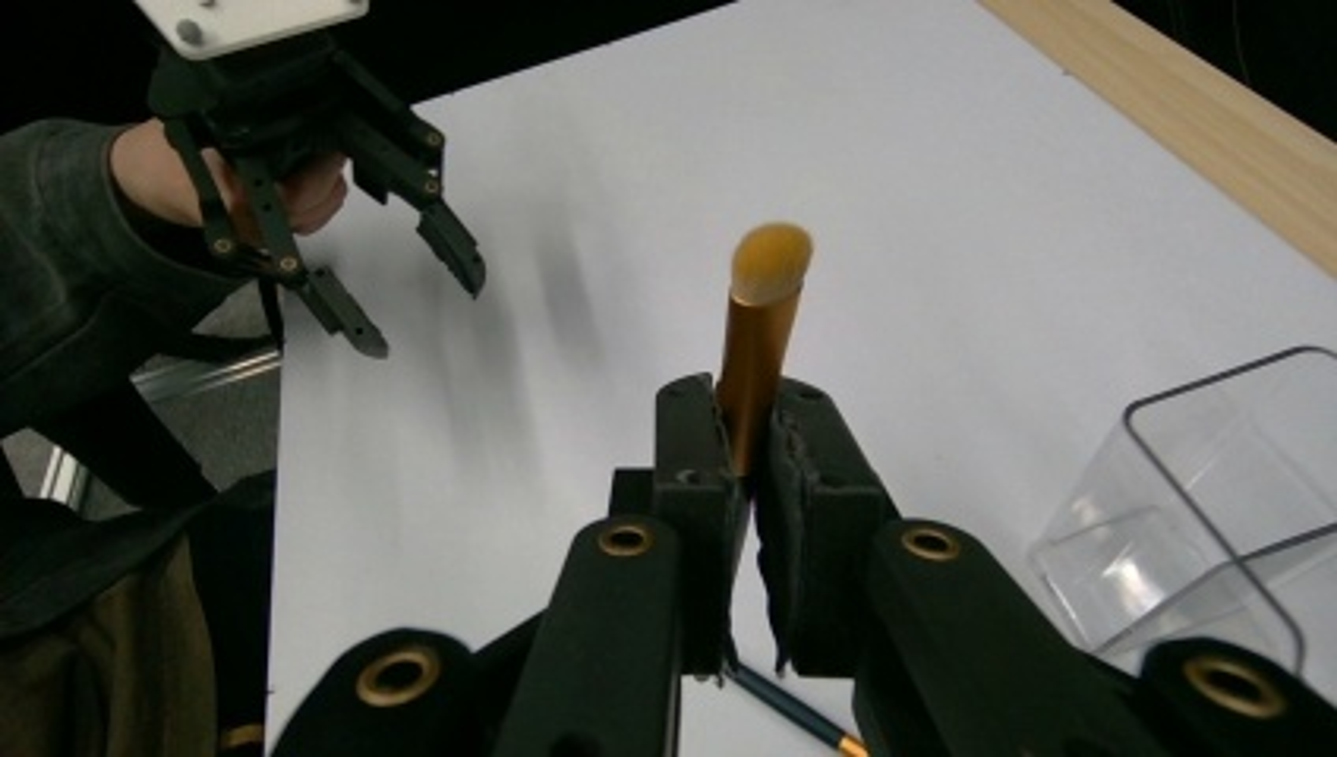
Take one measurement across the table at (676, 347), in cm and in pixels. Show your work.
Real span ≈ 51.9 cm
Endpoints: (282, 404), (1305, 258)
Apparent span = sqrt((1305 - 282)^2 + (404 - 258)^2) = 1033 px
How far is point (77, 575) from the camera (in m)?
0.393
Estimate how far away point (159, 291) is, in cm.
35.2
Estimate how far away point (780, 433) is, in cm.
9.0
